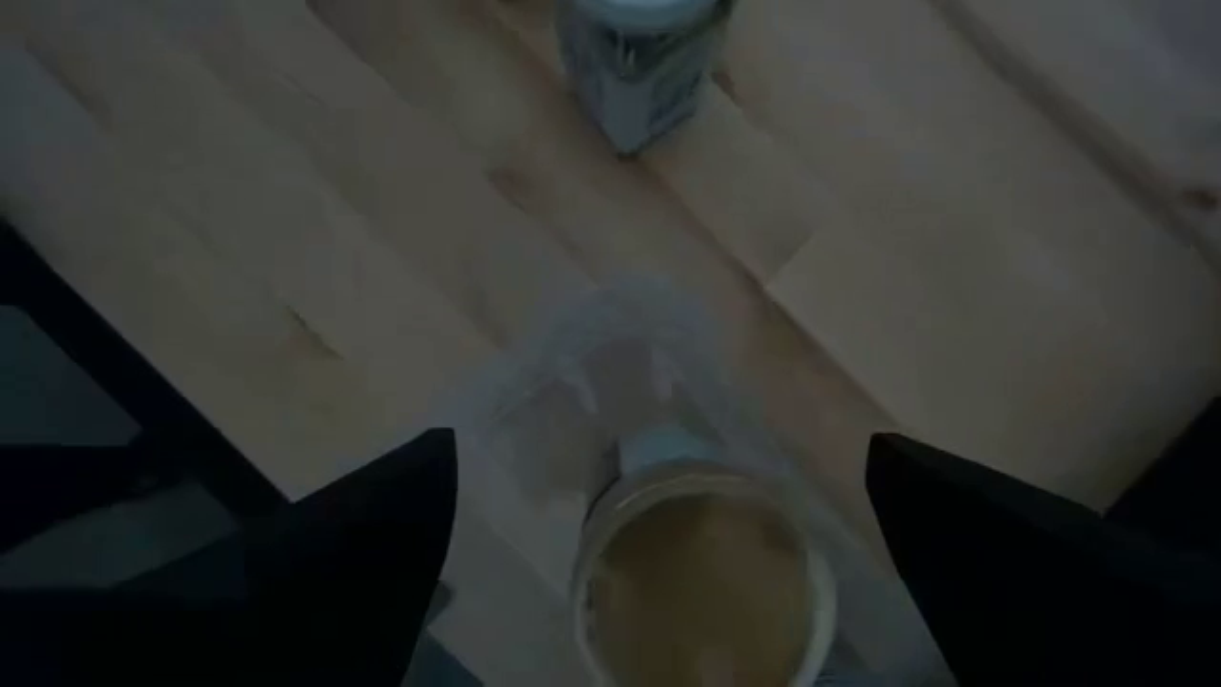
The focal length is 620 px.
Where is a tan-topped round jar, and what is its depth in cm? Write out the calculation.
Location: (704, 584)
Opposite edges: (575, 572), (830, 572)
Size in the image = 830 − 575 = 255 px
True size ≈ 5.7 cm
Depth = focal length × true size / size in the image = 620 × 5.7 / 255 = 13.9 cm
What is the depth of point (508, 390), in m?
0.25
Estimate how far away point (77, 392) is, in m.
0.25
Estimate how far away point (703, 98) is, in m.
0.25
